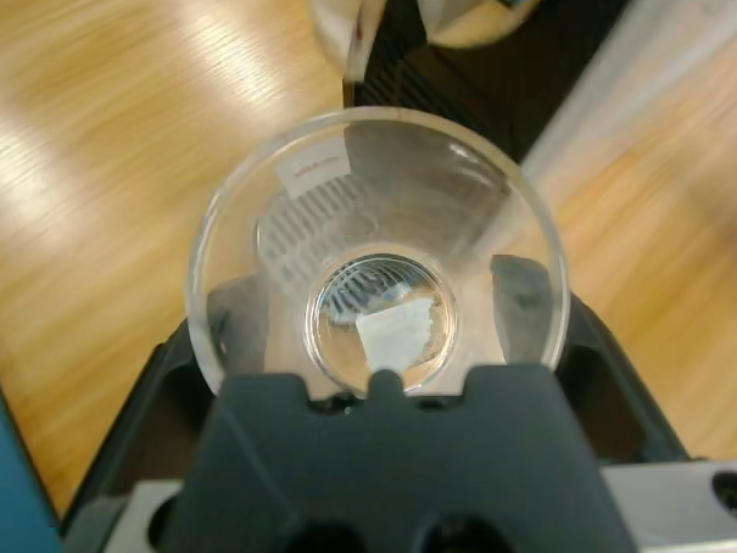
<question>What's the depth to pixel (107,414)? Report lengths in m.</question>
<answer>around 0.186 meters</answer>
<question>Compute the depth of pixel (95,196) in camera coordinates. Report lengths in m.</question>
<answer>around 0.224 meters</answer>
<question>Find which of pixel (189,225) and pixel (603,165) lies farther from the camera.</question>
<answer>pixel (603,165)</answer>
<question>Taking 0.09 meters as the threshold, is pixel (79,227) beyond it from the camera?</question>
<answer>yes</answer>
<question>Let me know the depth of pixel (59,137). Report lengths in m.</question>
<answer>around 0.236 meters</answer>
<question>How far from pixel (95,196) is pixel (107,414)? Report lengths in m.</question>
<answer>around 0.130 meters</answer>
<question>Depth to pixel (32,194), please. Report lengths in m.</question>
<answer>around 0.222 meters</answer>
